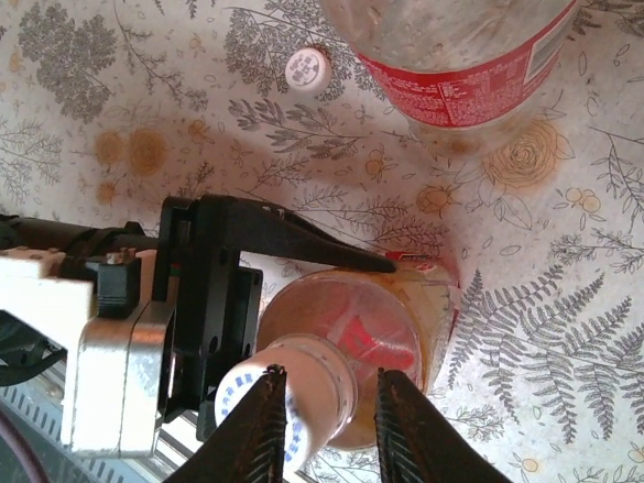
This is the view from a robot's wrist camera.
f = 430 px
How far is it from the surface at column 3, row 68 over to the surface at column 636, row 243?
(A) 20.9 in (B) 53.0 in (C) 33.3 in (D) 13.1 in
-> (A)
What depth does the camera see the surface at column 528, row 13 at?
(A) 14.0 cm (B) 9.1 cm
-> (B)
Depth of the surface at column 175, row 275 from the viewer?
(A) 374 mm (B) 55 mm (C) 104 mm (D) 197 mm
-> (D)
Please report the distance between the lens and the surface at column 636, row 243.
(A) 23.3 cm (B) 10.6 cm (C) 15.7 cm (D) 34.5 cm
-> (A)
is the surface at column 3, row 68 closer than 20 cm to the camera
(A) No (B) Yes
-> (A)
